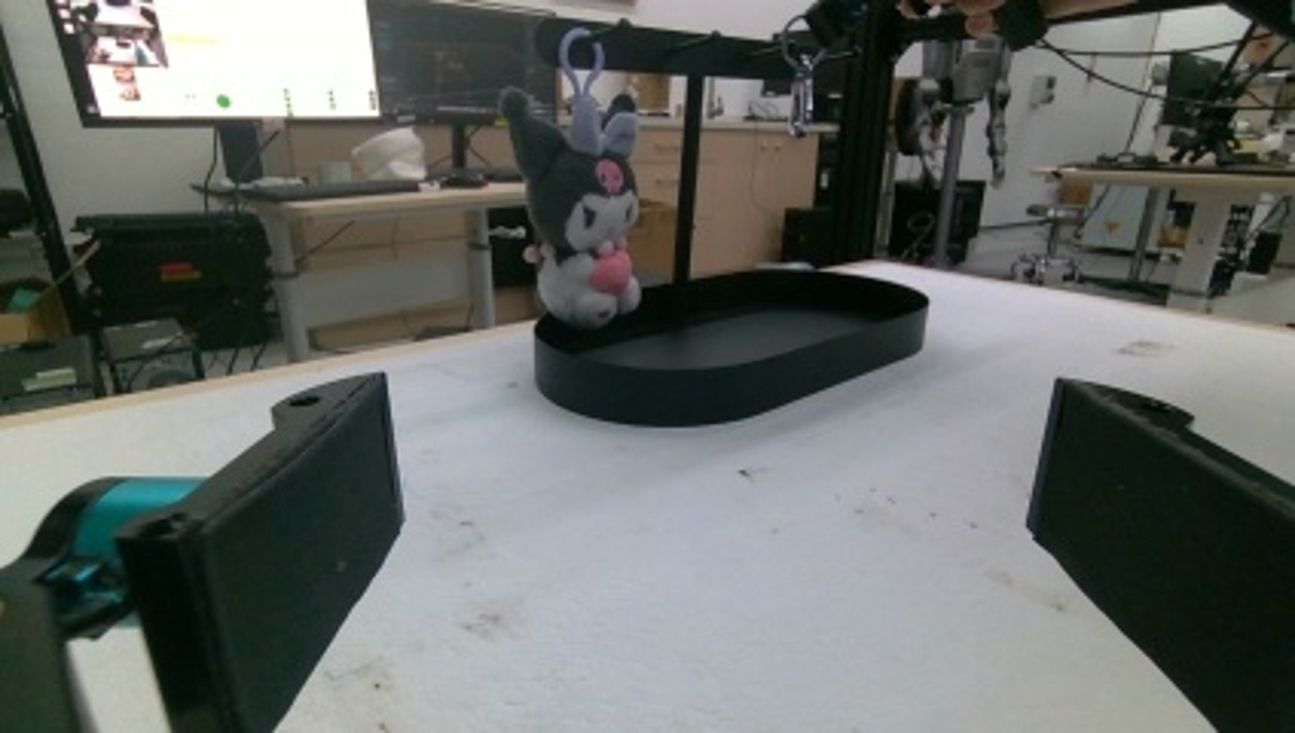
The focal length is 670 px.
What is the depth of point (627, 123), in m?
0.364
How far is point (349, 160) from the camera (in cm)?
183.7
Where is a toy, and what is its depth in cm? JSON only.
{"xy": [581, 190], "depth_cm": 35.6}
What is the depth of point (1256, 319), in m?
2.017
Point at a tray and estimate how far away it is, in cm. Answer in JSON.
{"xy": [734, 343], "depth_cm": 45.7}
